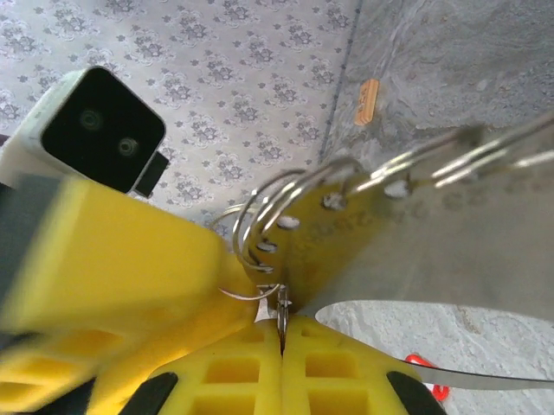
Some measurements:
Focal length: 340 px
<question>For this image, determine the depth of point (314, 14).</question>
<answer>0.663m.</answer>
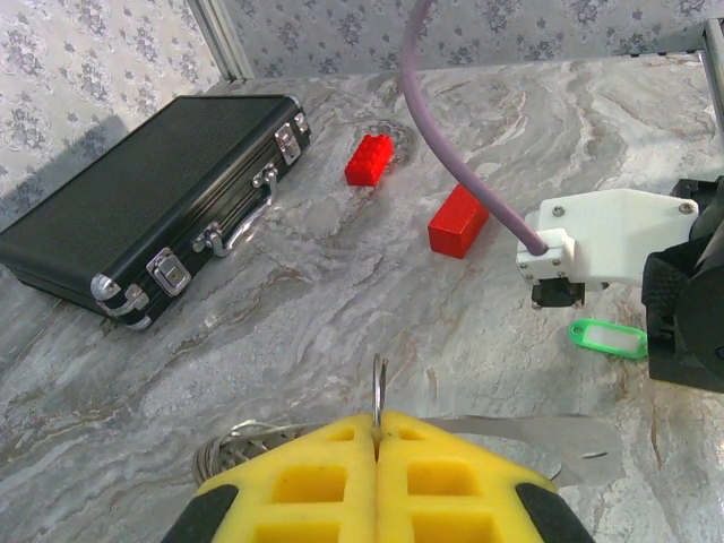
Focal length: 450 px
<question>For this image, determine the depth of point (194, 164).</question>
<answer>0.439m.</answer>
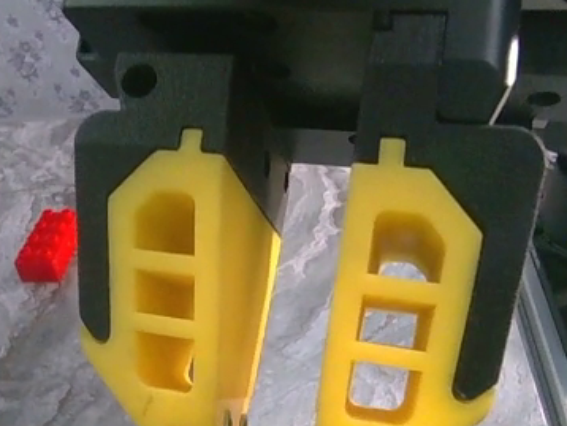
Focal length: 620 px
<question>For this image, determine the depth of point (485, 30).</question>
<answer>0.091m.</answer>
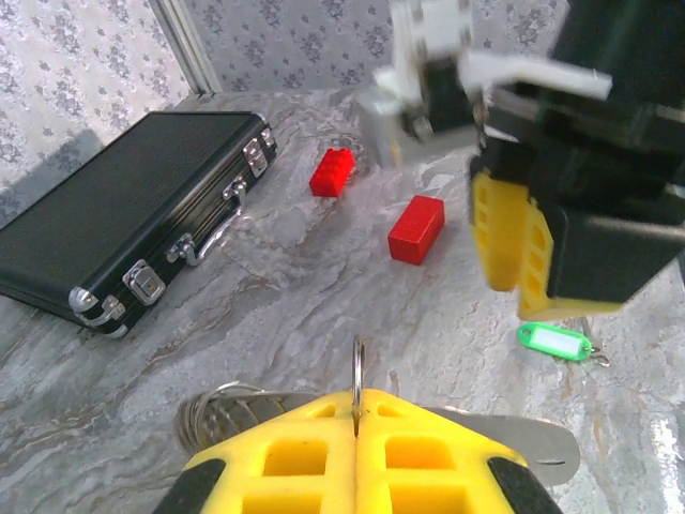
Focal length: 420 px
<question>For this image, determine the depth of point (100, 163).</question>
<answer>0.501m.</answer>
